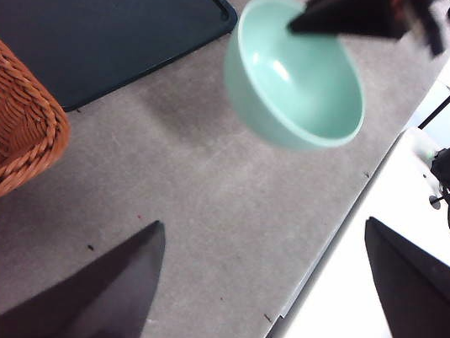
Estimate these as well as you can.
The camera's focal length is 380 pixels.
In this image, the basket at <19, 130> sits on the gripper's left.
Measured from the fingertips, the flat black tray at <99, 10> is 36.5 cm away.
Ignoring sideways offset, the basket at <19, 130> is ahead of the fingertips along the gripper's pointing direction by 15.7 cm.
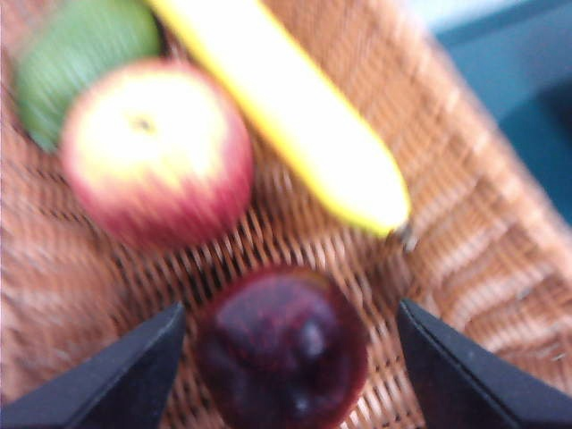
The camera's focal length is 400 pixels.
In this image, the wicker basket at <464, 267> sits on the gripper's right.
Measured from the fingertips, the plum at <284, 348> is 1.2 cm away.
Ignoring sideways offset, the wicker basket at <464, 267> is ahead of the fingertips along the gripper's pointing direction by 4.5 cm.
